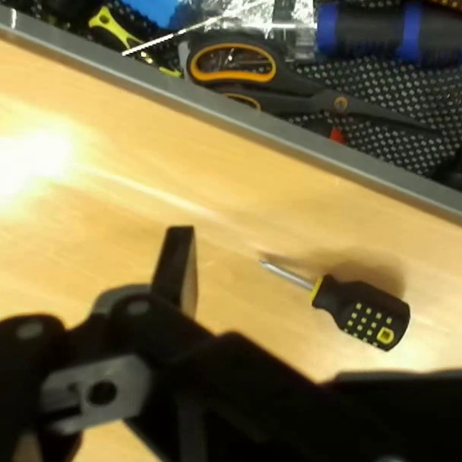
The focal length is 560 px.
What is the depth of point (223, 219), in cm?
35.2
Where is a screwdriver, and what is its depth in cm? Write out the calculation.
Position in the image: (365, 310)
Edge pixels: (260, 261), (405, 332)
Size in pixels = sqrt((405 - 260)^2 + (332 - 261)^2) = 161 px
True size ≈ 10.0 cm
Distance = focal length * true size / size in pixels = 560 * 10.0 / 161 = 34.8 cm
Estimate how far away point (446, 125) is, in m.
0.439
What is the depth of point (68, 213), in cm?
36.5
